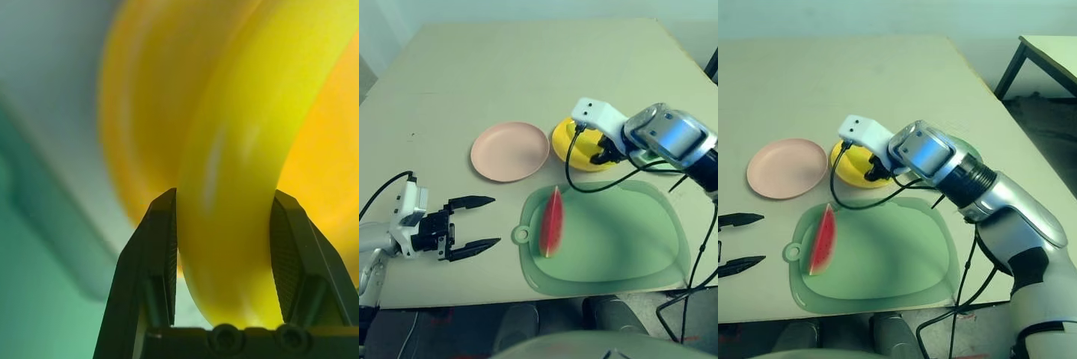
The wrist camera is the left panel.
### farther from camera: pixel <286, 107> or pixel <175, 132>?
Pixel <175, 132>.

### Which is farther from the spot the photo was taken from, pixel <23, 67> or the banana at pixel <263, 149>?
Pixel <23, 67>.

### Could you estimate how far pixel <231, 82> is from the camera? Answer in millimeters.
Roughly 94 millimeters.

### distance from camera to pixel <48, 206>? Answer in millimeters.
Roughly 156 millimeters.

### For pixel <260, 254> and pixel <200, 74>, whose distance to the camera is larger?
Pixel <200, 74>.

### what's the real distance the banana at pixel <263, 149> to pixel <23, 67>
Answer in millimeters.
Roughly 121 millimeters.

